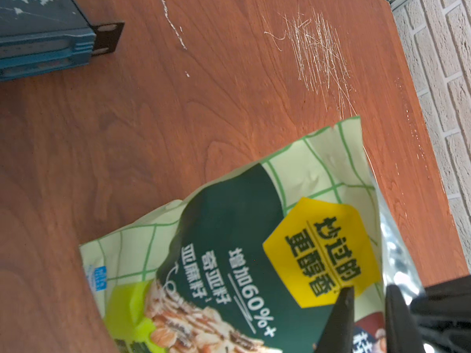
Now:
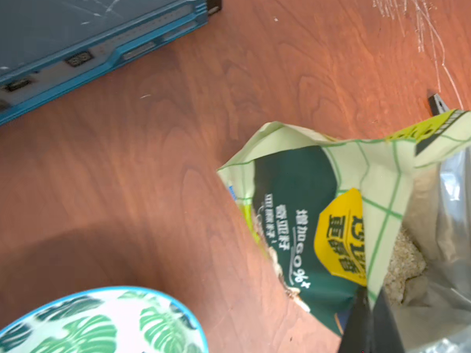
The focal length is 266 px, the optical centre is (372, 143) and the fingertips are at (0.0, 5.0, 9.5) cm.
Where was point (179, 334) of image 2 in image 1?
out of view
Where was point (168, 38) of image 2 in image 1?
[13, 74]
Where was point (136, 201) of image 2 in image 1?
out of view
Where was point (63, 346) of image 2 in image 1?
out of view
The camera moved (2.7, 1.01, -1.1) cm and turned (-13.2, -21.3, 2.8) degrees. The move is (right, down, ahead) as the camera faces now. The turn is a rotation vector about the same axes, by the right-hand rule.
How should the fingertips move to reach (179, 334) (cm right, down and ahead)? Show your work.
Same point in image 1: out of view, so can't triangulate
Depth ≈ 20.2 cm
Right of the camera ≈ -14.7 cm
Down from the camera ≈ 13.6 cm
Offset = (right, down, depth) - fingertips = (-14.7, 13.6, 20.2) - (0.0, 5.0, 9.5) = (-14.7, 8.6, 10.7) cm
Between the fingers? no
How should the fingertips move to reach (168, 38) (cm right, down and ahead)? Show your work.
Same point in image 1: (13, 74)
Lens distortion: small
With the camera's turn undone = (13, 74) rotated by (13.2, 21.3, -2.8) degrees = (189, 49)
Parallax in x = 189 - 168 = 21 px
Pixels from centre = 189 - 372 = -183 px
Depth = (focal length × move right - pixels from centre × move ahead) / parallax = (266 × 2.7 - (-183) × (-1.1)) / 21 = (718.2 - 201.3) / 21 = 516.9 / 21 = 24.6 cm
Right of the camera ≈ -18.9 cm
Down from the camera ≈ -9.1 cm
Offset = (right, down, depth) - fingertips = (-18.9, -9.1, 24.6) - (0.0, 5.0, 9.5) = (-18.9, -14.1, 15.1) cm
Between the fingers? no
